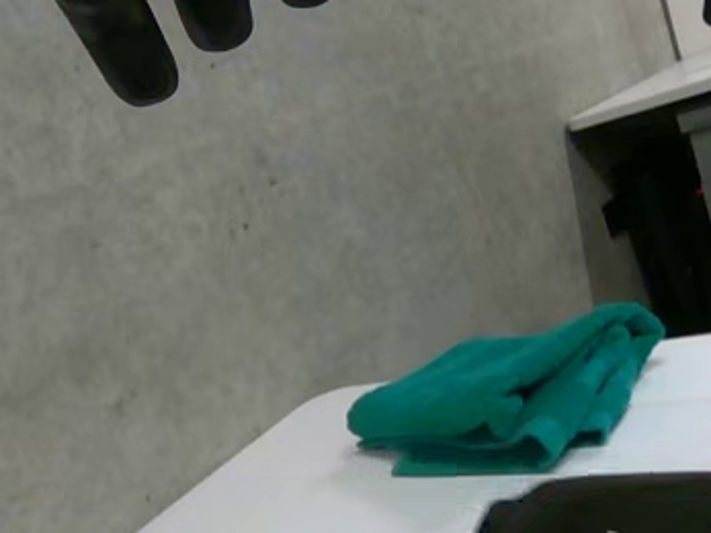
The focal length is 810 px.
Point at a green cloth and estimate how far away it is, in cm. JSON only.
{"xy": [500, 402], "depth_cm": 55.2}
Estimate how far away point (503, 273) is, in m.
1.383
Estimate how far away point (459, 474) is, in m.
0.590
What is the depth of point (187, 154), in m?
0.837
